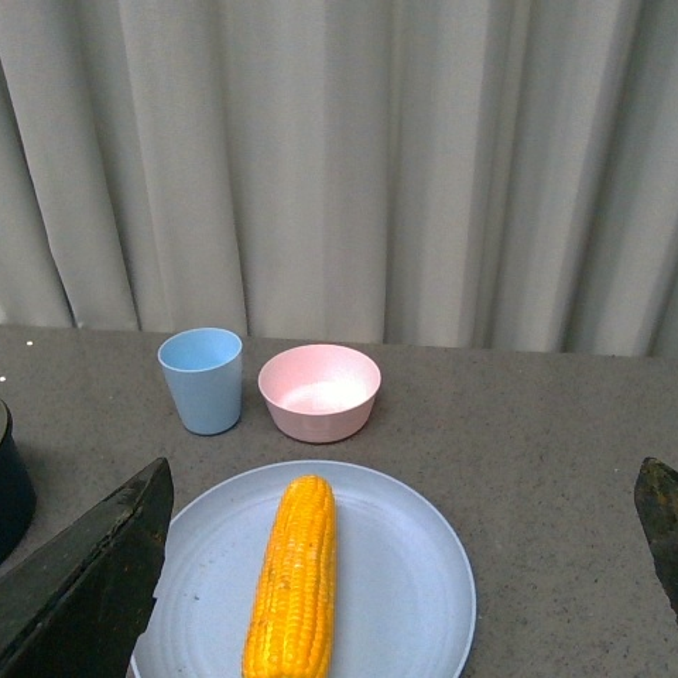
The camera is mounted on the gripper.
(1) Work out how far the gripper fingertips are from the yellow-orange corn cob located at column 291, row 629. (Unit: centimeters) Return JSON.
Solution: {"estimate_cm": 26.3}
